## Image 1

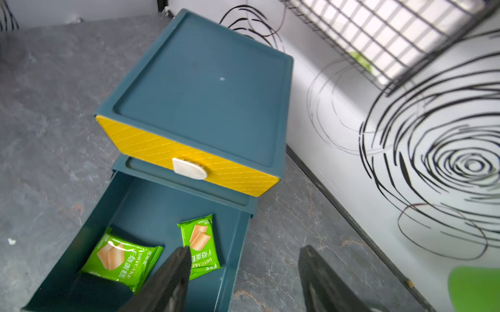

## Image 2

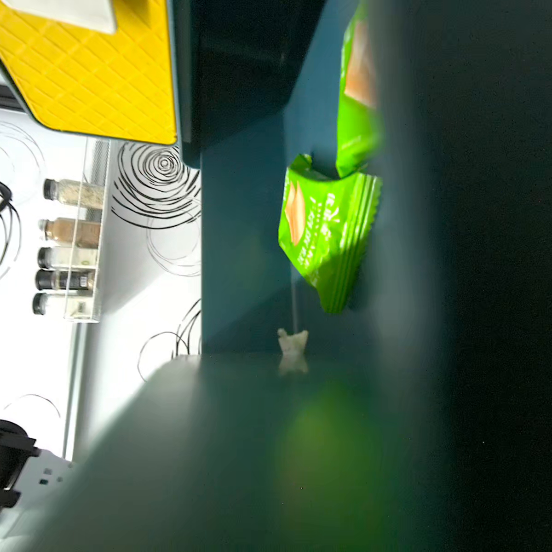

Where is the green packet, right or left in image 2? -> Right
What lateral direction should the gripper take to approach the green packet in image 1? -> Left
